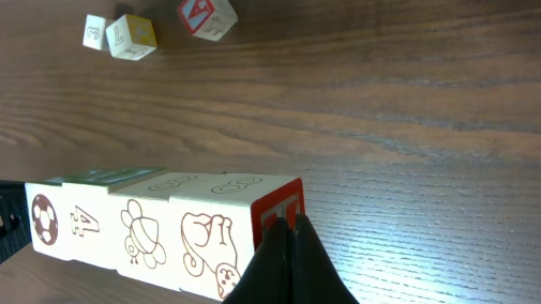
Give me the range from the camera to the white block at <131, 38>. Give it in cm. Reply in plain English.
The z-distance from the camera to the white block at <131, 38> is 30.6 centimetres.
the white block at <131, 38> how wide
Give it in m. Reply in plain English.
In reality, the white block at <131, 38> is 0.042 metres wide.
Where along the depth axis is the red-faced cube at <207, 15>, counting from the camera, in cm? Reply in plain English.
Looking through the camera, the red-faced cube at <207, 15> is about 26.3 centimetres away.
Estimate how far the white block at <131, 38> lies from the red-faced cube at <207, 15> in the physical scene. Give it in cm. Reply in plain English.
The straight-line distance between the red-faced cube at <207, 15> and the white block at <131, 38> is 8.8 centimetres.
